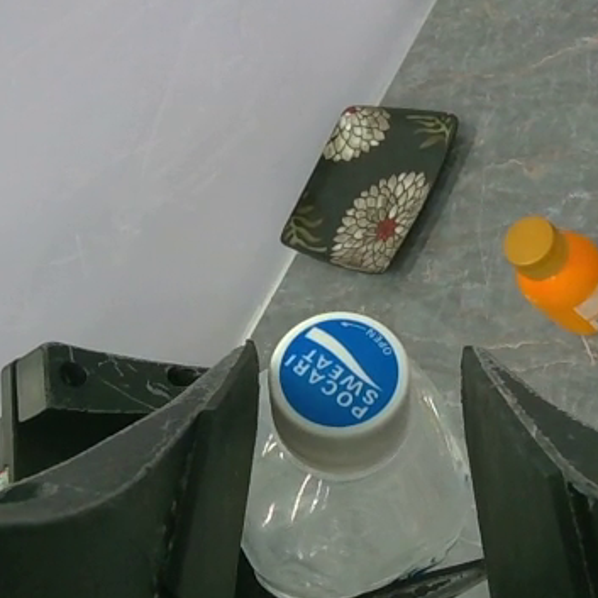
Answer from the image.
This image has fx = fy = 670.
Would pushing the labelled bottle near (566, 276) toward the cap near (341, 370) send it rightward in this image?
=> No.
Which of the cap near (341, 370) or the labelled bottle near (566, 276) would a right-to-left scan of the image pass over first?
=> The labelled bottle.
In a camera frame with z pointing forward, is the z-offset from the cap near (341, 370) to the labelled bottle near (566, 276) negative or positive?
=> Positive.
